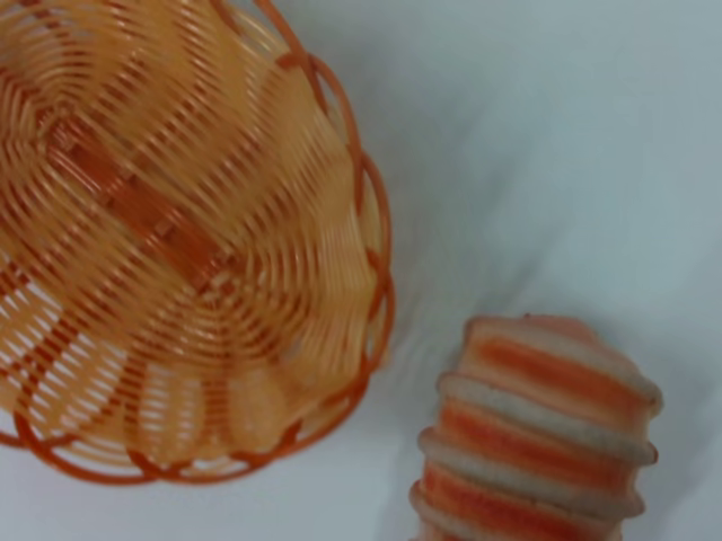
Give me the range from the camera to the spot at (x=53, y=377). A rough figure will do. Say it as you would aloud.
Twenty centimetres
Kindly provide the distance between the spot at (x=653, y=168) and the spot at (x=527, y=171). A rough figure will do. Say it as you would aloud.
Four centimetres
i need the depth for the spot at (x=339, y=377)
A rough figure will do. Say it as you would aloud.
Eighteen centimetres
Judging from the image, how far is the spot at (x=53, y=377) from the spot at (x=434, y=251)? A rough figure will do. Say it as you would aloud.
Twelve centimetres
